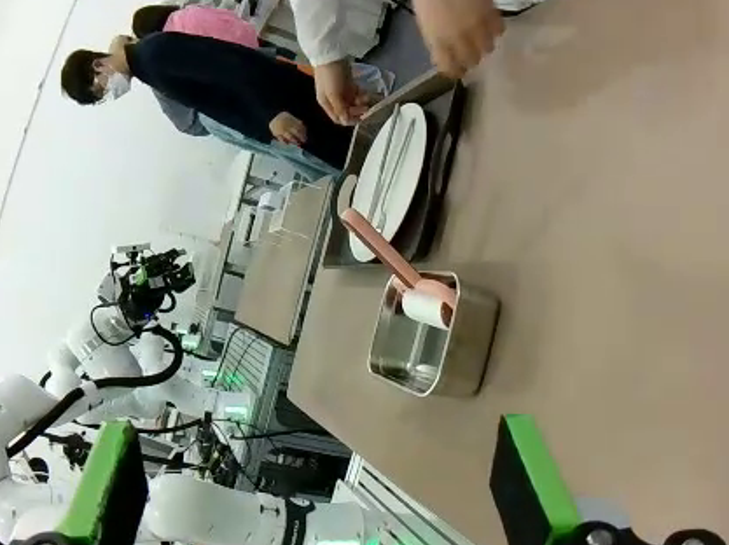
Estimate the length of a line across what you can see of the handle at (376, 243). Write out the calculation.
Real size ≈ 11.0 cm
Edge pixels: (344, 211), (417, 284)
Size in pixels = √((417 − 344)² + (284 − 211)²) = 103 px
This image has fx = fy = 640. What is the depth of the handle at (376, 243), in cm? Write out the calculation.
Distance from the camera = focal length × real size / size in pixels = 640 × 11.0 / 103 = 68.3 cm
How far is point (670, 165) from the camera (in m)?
0.439
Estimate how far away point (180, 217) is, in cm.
407.2
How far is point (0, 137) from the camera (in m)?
3.634
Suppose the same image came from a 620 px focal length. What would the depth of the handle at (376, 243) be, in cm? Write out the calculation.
Distance from the camera = focal length × real size / size in pixels = 620 × 11.0 / 103 = 66.2 cm
